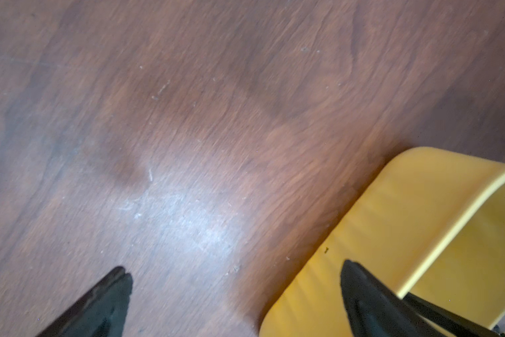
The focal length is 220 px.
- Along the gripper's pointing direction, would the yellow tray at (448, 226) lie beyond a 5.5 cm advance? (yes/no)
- no
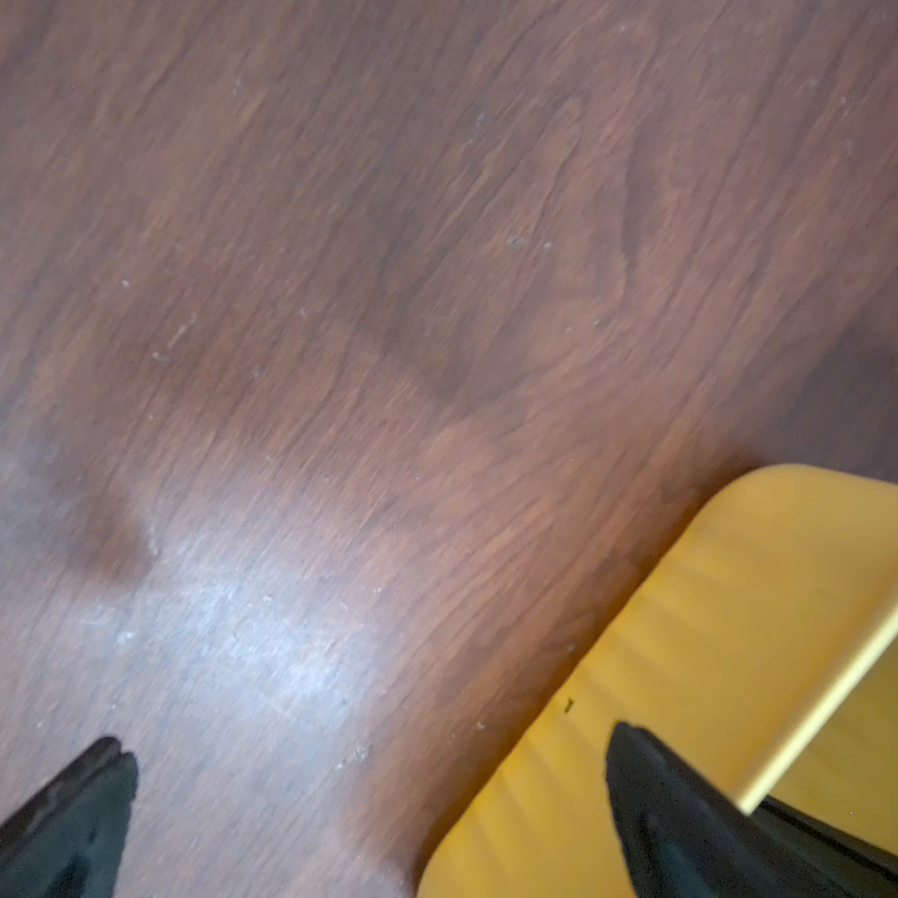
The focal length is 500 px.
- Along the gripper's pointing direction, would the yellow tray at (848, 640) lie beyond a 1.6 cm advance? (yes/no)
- yes
